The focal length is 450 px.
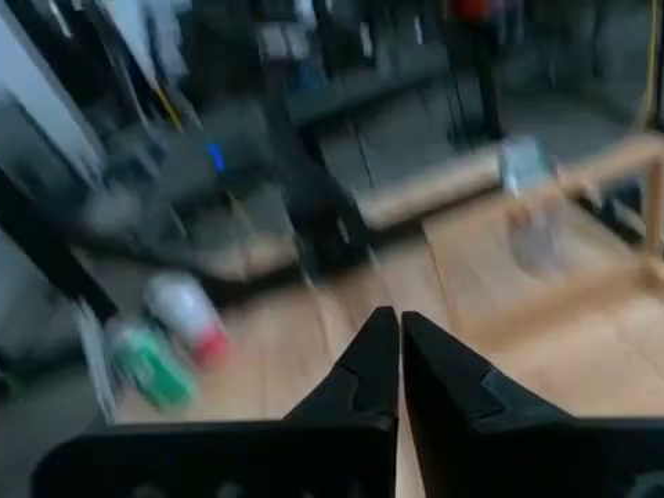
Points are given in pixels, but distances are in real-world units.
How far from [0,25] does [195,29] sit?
3.648 metres

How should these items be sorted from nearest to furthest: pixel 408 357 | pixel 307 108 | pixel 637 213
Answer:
pixel 408 357 < pixel 637 213 < pixel 307 108

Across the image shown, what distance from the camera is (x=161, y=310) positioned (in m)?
0.602

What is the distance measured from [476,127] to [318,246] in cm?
242.4

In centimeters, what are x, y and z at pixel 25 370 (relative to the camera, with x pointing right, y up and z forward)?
(-51.5, -20.5, 79.4)

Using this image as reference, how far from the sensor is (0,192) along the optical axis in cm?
58.3

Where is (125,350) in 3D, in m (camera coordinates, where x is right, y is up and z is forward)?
(-0.240, -0.119, 0.543)

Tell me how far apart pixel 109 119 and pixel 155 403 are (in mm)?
3365

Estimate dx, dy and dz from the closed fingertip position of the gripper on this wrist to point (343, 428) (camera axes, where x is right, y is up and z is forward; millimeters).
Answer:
(-18, 3, -71)

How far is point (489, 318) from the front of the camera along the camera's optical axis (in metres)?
0.506

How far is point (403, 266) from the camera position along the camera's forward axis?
2.238 ft

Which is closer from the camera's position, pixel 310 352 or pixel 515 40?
pixel 310 352

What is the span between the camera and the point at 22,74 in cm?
313.2

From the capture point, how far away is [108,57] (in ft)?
10.060

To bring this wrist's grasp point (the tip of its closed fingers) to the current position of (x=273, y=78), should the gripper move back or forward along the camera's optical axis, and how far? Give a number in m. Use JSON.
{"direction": "forward", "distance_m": 0.279}

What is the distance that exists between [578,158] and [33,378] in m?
2.370

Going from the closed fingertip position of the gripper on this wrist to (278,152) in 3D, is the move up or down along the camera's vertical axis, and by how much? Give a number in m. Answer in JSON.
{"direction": "up", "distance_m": 0.160}

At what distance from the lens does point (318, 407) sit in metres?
0.061

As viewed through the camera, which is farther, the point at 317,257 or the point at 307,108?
the point at 307,108

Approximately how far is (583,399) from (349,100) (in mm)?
782

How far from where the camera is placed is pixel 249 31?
1.160 ft

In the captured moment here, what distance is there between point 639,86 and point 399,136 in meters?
1.537

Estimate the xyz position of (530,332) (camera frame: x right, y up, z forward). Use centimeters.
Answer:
(22.9, -9.6, 49.8)

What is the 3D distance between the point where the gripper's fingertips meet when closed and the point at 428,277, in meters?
0.546

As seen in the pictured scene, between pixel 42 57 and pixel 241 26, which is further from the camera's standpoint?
pixel 42 57

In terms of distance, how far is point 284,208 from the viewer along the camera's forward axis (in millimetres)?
649

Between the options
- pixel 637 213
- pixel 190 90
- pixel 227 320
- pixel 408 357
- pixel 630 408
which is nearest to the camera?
pixel 408 357
